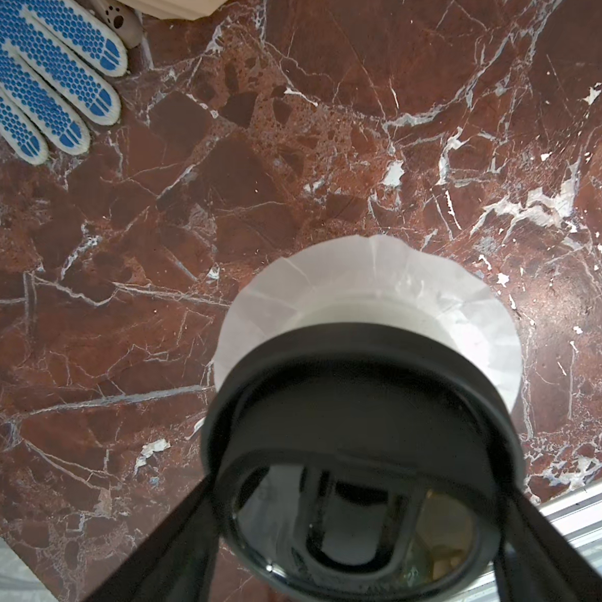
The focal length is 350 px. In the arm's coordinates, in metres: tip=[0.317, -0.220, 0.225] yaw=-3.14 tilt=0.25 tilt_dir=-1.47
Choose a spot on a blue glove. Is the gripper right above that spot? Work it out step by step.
Blue glove: at (3, 41)
Spot straight below the gripper: (355, 302)
Gap right in the image ≈ -0.266 m
Gap up in the image ≈ 0.193 m
Image right, in the arm's axes = (cos(yaw), sin(yaw)) = (cos(-3.14), sin(-3.14)) = (-1.000, -0.002)
Image up, in the arm's axes = (-sin(yaw), cos(yaw)) = (0.002, -1.000)
Move = gap right * image right + gap up * image up = -0.266 * (-1.000, -0.002) + 0.193 * (0.002, -1.000) = (0.266, -0.192) m
Target = tip + move = (0.317, -0.220) + (0.266, -0.192) = (0.583, -0.412) m
Distance to move = sqrt(0.266^2 + (-0.192)^2) = 0.328 m
Lined up (within 0.02 m)? 0.328 >= 0.02, so no
